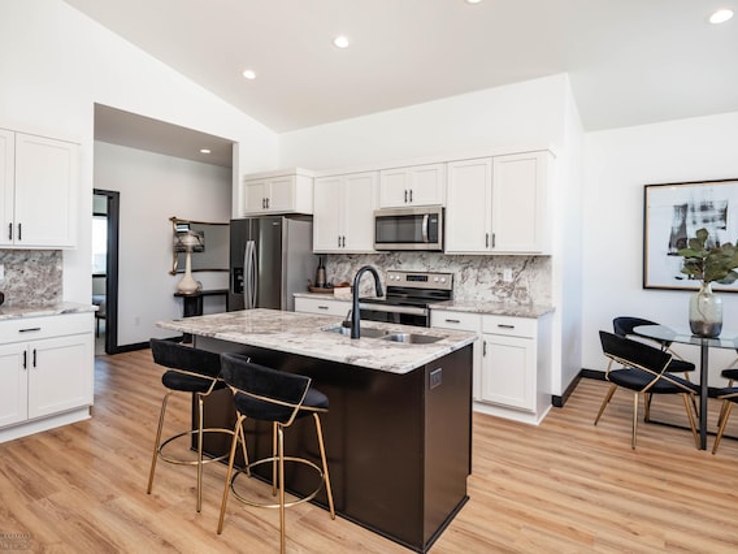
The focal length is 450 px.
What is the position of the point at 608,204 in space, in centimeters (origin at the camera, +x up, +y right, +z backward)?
(77, 255, -477)

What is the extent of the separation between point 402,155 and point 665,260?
9.38ft

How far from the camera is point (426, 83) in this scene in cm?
430

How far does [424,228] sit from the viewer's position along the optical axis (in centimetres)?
424

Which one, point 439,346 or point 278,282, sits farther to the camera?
point 278,282

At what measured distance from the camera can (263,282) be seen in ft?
16.3

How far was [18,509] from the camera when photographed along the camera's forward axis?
7.65 ft

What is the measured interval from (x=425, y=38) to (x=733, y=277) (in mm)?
2930

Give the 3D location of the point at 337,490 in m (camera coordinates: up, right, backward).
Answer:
(-1.09, -0.16, -2.29)

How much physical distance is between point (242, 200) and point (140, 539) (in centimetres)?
407

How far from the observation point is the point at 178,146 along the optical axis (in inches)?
224

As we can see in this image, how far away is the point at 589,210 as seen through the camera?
16.0ft

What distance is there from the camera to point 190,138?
5300 millimetres

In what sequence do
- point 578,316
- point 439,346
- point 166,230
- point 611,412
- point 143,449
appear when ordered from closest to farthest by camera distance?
1. point 439,346
2. point 143,449
3. point 611,412
4. point 578,316
5. point 166,230

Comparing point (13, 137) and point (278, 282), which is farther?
point (278, 282)

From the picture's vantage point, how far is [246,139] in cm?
550

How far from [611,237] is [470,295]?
5.56ft

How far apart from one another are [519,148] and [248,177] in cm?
319

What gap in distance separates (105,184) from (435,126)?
13.6ft

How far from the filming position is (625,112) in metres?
4.31

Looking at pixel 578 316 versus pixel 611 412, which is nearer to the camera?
pixel 611 412

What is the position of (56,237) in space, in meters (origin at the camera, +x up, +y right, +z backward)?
(0.31, -2.46, -3.54)

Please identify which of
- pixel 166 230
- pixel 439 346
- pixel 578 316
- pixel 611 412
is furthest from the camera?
pixel 166 230
